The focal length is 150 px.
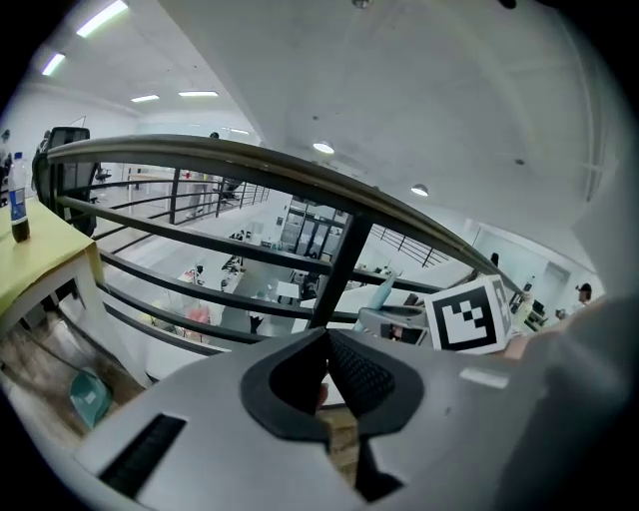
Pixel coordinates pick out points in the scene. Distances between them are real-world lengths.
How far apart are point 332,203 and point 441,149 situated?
401.5 centimetres

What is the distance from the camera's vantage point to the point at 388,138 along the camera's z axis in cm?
294.3

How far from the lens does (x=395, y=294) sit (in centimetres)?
259.7

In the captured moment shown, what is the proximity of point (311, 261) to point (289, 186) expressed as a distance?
194mm

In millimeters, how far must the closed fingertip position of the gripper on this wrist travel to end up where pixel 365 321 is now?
129

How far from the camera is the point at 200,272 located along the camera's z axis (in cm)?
315.1

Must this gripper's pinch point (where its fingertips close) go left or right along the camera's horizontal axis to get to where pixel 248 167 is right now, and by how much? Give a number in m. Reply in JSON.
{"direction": "left", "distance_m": 0.156}

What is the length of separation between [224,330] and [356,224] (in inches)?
22.59

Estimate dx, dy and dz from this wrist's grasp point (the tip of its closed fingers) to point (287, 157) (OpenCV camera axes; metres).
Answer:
(-0.077, -0.250, 0.160)

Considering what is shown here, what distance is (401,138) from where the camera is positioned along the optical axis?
275.1cm

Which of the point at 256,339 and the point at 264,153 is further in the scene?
the point at 256,339

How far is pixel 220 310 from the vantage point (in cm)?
338.2

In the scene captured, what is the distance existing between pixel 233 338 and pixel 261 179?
1.757 ft

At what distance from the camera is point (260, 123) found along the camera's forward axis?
2.53 meters

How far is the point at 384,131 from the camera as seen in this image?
9.173 feet

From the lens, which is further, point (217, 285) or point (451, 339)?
point (217, 285)

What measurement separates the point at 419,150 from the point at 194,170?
4.33 metres

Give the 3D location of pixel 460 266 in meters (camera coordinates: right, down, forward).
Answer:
(3.245, 0.295, 2.762)

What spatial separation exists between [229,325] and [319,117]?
5.83 meters

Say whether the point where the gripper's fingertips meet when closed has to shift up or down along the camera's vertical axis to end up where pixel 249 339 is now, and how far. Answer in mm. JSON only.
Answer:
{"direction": "down", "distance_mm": 258}

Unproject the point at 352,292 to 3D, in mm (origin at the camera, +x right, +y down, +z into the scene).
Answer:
(514, 625, 2362)

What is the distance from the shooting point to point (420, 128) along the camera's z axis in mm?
2221

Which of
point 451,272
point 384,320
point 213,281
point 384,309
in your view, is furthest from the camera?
point 213,281

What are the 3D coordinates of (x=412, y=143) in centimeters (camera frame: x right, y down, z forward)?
(213.2, -259.0, 271.4)

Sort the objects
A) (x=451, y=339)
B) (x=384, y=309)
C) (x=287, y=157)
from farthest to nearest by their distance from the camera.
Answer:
(x=287, y=157) → (x=384, y=309) → (x=451, y=339)

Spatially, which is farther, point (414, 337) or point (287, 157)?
point (287, 157)

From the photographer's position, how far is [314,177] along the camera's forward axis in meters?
0.29
